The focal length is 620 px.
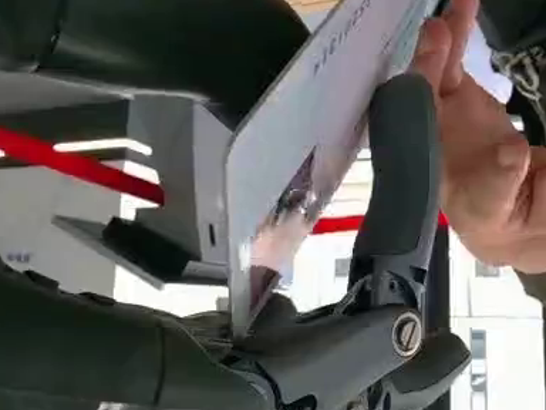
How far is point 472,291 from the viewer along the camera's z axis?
11.271 ft

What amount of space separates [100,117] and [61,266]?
0.863 m

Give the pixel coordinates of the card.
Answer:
[332, 91]

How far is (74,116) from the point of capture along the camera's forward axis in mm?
3691

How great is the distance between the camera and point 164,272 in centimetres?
118.7

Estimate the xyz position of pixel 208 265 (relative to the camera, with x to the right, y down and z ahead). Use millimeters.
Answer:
(-128, 125, 1309)

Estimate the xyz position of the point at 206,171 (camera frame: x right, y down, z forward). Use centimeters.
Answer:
(-13.8, -7.4, 137.6)

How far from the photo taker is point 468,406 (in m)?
3.295

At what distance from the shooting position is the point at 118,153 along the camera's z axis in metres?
3.516

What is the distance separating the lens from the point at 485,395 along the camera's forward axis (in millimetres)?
3269

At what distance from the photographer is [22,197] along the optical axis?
3.553 m

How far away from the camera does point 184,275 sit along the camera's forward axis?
1.215m
